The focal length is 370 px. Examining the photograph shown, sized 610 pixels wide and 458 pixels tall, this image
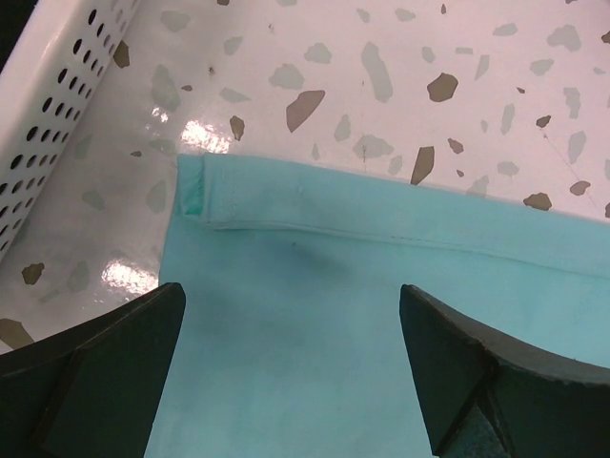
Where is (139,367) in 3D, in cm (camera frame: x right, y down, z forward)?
(-5.1, 4.0, 10.9)

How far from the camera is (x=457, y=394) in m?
0.093

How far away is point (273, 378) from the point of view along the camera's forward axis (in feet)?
0.682

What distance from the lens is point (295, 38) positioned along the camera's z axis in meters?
0.191

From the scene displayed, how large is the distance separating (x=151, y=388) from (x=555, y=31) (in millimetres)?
272

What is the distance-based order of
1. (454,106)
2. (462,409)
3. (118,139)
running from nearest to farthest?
(462,409), (118,139), (454,106)

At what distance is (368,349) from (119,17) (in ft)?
0.666

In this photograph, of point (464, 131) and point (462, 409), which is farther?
point (464, 131)

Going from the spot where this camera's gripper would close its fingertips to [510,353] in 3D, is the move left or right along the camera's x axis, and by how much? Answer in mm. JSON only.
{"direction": "right", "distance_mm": 52}

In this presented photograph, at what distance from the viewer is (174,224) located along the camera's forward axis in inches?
7.55

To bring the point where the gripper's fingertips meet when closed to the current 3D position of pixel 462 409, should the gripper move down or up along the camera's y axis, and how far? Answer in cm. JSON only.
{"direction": "down", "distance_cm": 1.9}

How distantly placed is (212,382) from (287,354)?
4.4 centimetres

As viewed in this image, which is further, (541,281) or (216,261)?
(541,281)

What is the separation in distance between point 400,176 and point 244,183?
8.6 centimetres

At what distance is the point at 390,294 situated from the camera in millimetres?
214

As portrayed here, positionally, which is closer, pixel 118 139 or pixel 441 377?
pixel 441 377

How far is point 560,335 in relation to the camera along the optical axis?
0.234 meters

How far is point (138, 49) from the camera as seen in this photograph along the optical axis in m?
0.181

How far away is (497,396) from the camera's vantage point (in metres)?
0.074

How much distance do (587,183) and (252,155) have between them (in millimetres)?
204

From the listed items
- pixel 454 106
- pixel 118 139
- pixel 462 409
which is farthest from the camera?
pixel 454 106

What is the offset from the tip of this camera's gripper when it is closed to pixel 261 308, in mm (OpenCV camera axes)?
(-19, 17, 55)

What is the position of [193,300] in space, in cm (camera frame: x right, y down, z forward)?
(-6.2, 3.6, 19.7)

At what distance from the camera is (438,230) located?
214 millimetres

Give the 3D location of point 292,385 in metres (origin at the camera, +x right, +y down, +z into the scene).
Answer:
(-0.011, 0.087, 0.210)

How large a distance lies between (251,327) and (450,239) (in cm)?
12.4

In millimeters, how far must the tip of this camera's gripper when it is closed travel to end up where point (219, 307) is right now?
68
